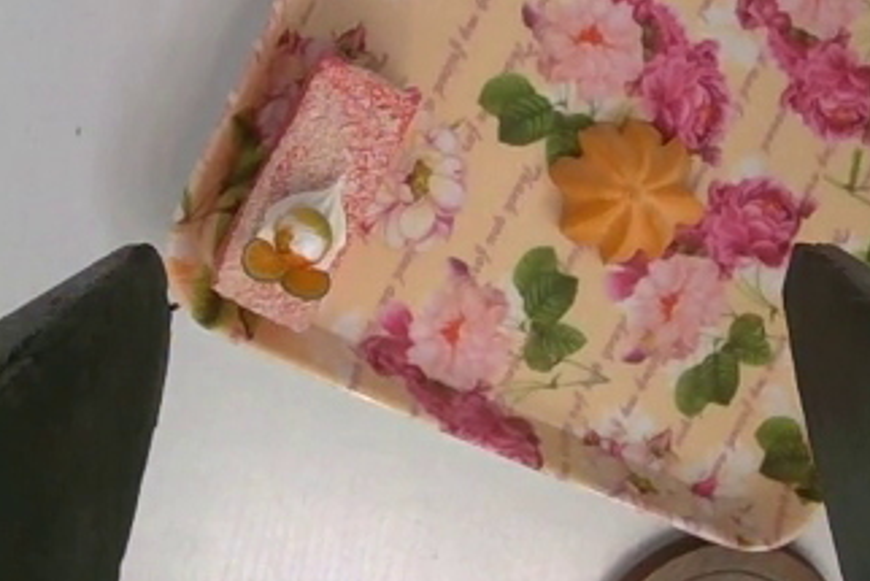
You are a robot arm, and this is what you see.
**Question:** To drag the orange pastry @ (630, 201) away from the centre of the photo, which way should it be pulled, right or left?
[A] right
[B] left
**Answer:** [A] right

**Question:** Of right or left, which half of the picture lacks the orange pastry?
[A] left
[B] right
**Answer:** [A] left

